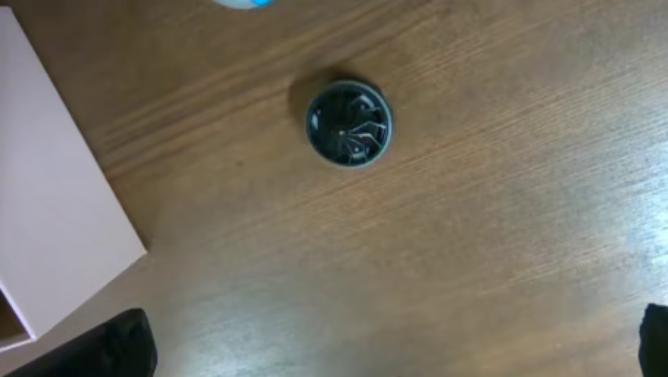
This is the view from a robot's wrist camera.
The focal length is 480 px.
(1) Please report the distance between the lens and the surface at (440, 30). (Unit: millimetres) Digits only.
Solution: 272
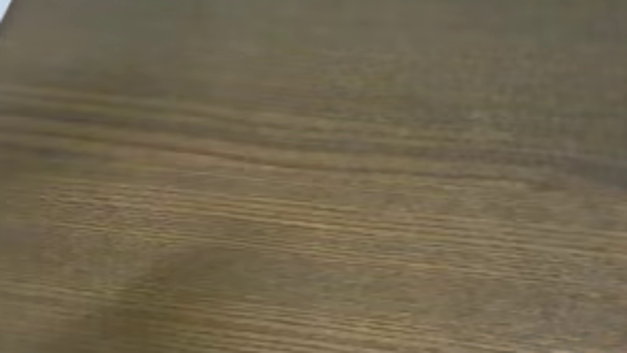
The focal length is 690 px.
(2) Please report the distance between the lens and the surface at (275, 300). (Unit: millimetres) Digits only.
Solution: 247
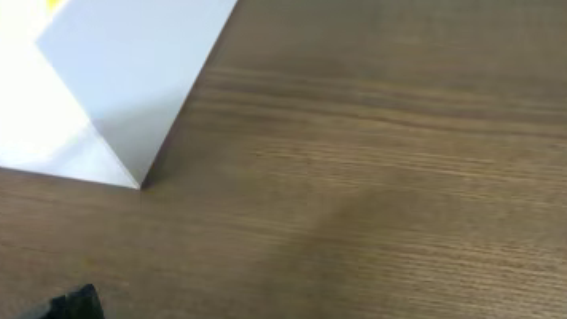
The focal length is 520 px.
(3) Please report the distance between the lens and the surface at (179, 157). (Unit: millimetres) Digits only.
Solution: 294
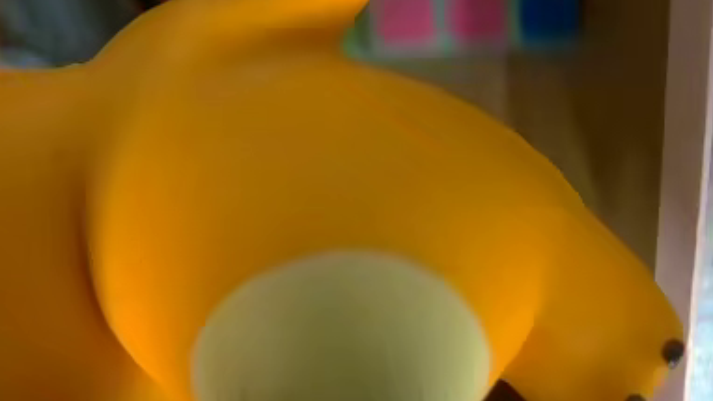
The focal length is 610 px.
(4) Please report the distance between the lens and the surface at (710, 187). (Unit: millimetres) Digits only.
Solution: 242
